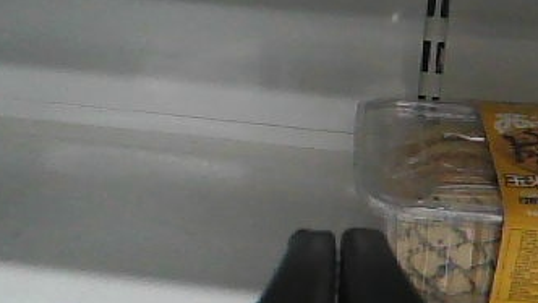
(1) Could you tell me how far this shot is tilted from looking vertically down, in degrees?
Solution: Around 61°
